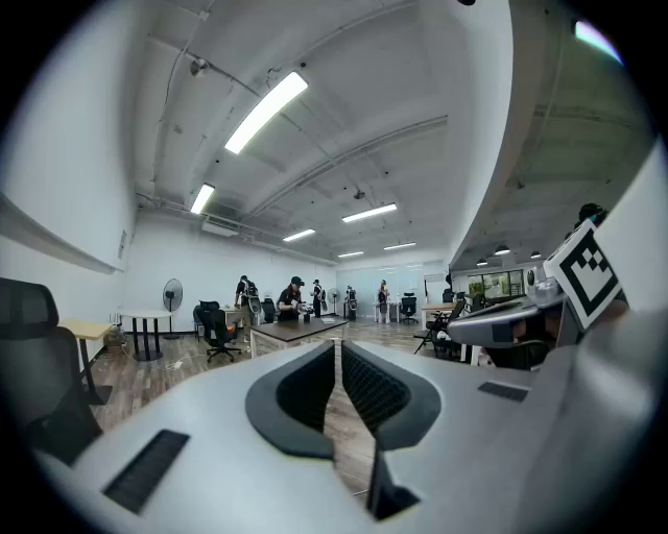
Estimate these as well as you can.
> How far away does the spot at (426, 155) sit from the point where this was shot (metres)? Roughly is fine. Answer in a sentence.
The spot at (426, 155) is at a depth of 2.21 metres.
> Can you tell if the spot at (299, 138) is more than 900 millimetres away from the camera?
yes
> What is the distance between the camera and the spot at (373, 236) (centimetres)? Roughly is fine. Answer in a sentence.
The camera sees the spot at (373, 236) at a depth of 583 centimetres.
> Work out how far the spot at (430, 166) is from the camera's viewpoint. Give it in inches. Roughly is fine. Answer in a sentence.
The depth of the spot at (430, 166) is 96 inches.
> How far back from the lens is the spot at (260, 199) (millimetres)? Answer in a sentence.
In camera coordinates, the spot at (260, 199) has a depth of 3343 millimetres.
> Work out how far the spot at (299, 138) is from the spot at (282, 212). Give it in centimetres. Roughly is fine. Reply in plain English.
Straight-line distance, the spot at (299, 138) to the spot at (282, 212): 253 centimetres.
